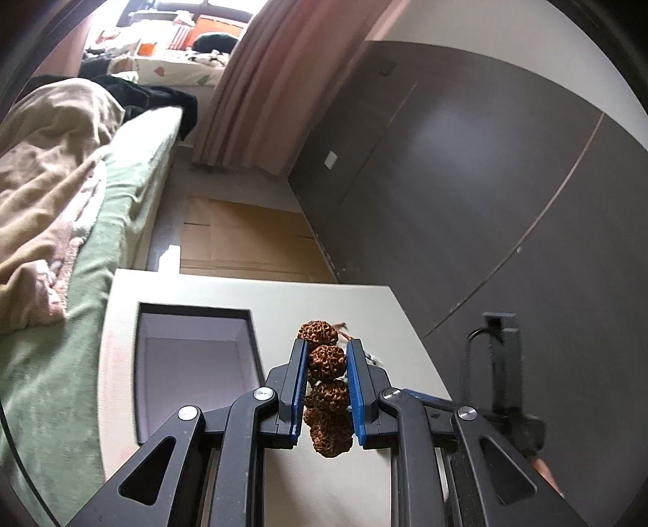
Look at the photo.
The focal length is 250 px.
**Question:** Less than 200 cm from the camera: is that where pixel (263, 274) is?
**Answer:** Yes.

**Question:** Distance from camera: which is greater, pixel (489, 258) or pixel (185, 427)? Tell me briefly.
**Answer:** My answer is pixel (489, 258).

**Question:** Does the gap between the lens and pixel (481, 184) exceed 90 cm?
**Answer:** No.

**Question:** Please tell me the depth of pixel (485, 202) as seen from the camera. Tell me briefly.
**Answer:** 59.1 cm or so.

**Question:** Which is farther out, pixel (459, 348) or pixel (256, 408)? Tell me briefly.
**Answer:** Pixel (459, 348), it's more distant.

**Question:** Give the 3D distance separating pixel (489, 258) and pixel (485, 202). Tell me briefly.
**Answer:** That's roughly 16.4 cm.

